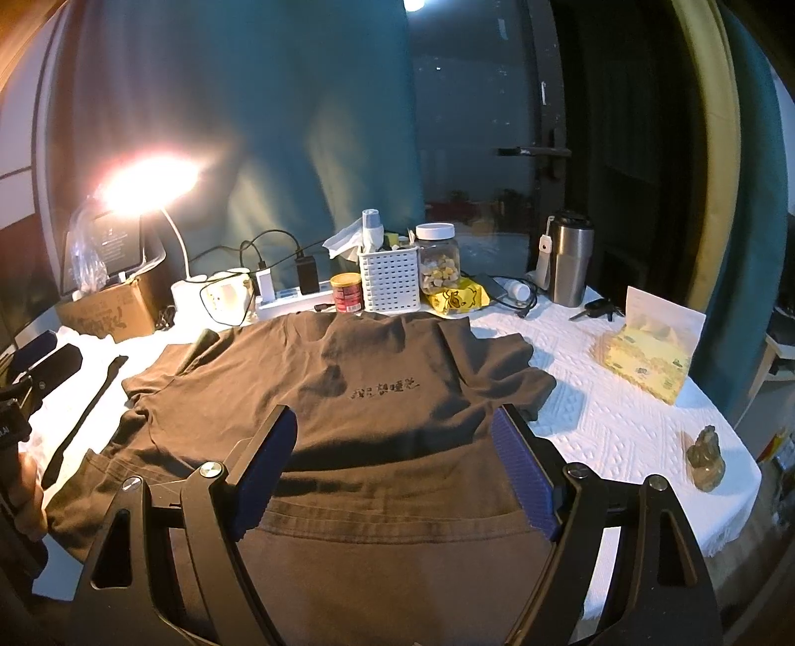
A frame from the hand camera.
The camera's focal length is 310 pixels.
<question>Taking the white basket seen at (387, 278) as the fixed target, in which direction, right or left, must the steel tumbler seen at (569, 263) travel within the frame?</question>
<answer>left</answer>
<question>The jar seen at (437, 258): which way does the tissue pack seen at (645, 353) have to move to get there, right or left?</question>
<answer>left</answer>
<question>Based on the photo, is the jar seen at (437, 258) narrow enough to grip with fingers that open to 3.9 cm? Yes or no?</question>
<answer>no</answer>
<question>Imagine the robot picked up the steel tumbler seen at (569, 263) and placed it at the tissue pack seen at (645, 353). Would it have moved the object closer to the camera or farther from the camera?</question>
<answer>closer</answer>
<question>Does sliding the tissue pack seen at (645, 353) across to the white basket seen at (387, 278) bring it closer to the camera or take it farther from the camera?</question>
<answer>farther</answer>
